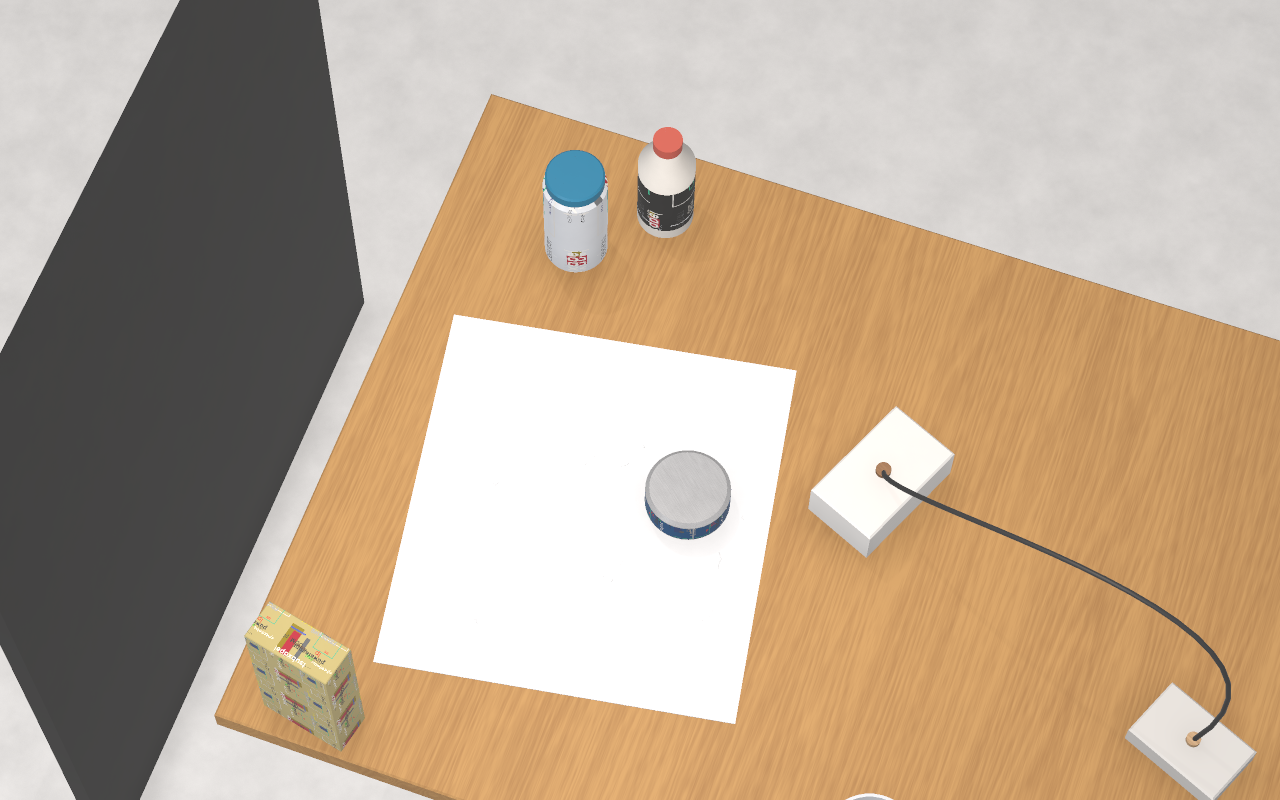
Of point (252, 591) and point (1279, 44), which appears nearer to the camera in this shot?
point (252, 591)

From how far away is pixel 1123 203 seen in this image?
3863 mm

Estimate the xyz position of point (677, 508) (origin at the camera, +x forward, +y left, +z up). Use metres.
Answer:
(2.950, -0.037, -0.106)

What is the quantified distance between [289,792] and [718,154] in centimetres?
100.5

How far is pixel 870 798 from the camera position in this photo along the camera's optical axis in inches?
109.67

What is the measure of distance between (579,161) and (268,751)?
0.919 m

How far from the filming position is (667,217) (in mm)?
3086

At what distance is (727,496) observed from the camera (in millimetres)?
2958

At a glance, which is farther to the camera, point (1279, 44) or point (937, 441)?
point (1279, 44)

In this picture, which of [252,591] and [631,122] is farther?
[631,122]

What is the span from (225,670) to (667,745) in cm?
86.1

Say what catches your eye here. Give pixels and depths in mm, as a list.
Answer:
- jar [575,211]: 2989 mm
- can [687,495]: 2957 mm

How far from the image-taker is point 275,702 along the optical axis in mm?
2861

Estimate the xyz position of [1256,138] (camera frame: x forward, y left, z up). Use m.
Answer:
(3.908, -0.801, 0.340)

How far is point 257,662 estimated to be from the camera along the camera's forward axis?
2.780m

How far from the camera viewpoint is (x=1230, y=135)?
12.827 ft

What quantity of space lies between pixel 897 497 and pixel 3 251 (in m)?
1.400

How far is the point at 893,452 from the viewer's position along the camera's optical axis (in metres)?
2.966
